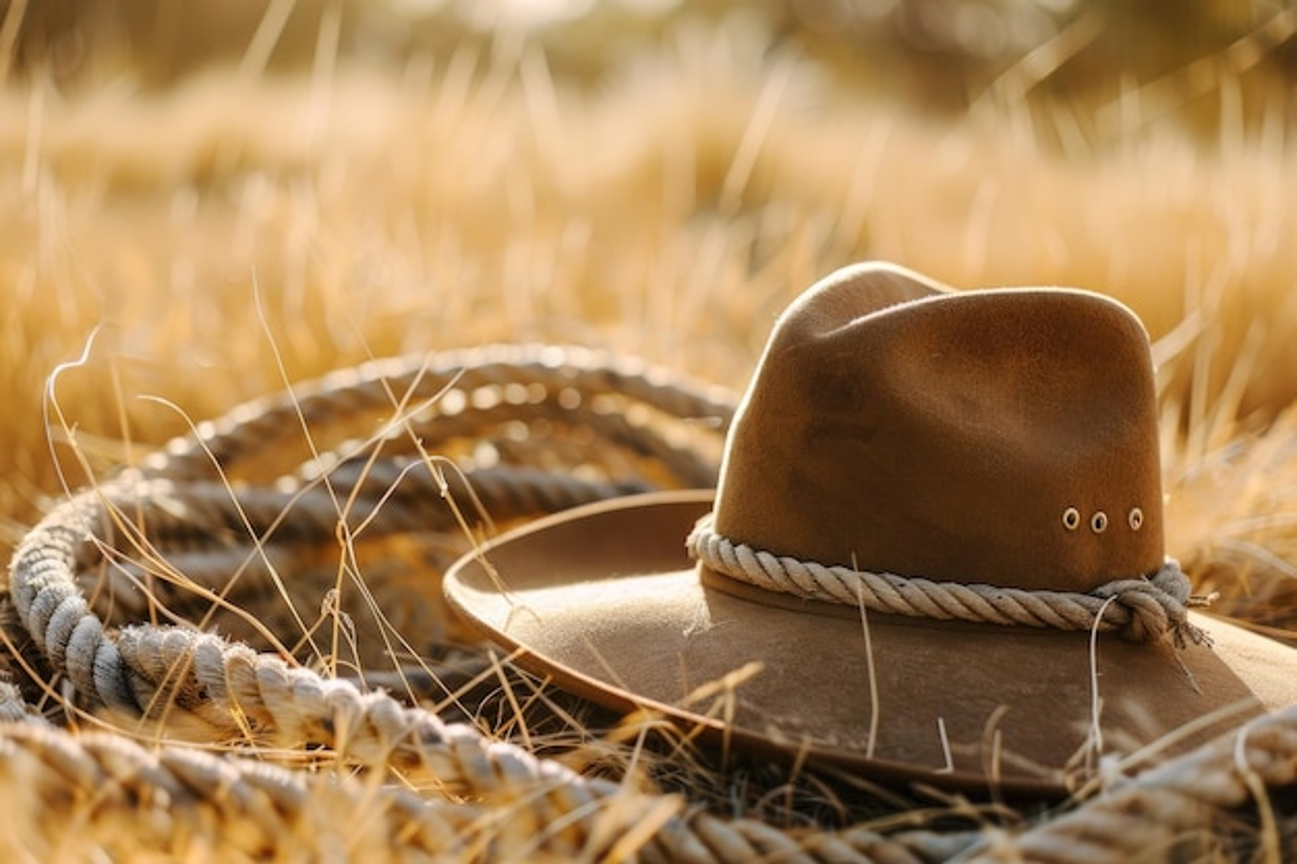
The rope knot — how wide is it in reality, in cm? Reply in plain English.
Approximately 3.5cm.

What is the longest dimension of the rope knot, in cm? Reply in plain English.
Best guess, 5.1cm.

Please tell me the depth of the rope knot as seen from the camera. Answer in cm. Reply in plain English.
It's about 86.6cm away.

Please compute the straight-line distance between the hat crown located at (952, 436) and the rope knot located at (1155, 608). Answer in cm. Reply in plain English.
Somewhere around 10.5cm.

